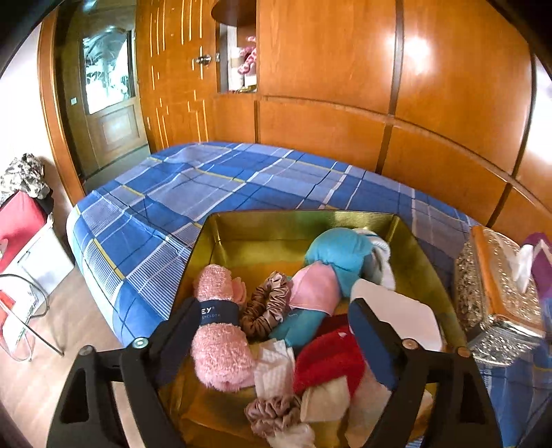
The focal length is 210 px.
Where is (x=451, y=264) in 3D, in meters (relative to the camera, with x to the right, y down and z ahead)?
(0.302, 0.040, 0.266)

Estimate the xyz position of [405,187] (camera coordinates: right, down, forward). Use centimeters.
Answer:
(32.8, -13.2, 44.4)

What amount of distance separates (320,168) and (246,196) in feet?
0.69

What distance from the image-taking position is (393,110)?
380 mm

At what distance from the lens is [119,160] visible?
235.0 centimetres

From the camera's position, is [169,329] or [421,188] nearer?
[169,329]

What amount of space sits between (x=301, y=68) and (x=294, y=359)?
0.62 m

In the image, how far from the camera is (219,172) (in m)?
0.48

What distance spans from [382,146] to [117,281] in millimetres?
628

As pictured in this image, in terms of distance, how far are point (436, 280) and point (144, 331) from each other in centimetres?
35.2

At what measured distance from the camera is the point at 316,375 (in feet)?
0.41

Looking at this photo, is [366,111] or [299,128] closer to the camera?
[366,111]

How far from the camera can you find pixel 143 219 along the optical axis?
348 mm

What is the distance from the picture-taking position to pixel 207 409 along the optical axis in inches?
5.59

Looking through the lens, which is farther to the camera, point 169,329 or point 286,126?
point 286,126

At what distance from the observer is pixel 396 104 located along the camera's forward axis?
1.200ft

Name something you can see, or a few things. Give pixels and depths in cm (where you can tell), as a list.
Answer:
- gold tin (304, 215): 28.4 cm
- red bag (20, 216)
- red cloth (328, 358): 13.4 cm
- brown satin scrunchie (265, 310): 20.8 cm
- rolled pink cloth (217, 351): 14.8 cm
- ornate silver tissue box (489, 293)

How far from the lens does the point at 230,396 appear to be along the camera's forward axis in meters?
0.15
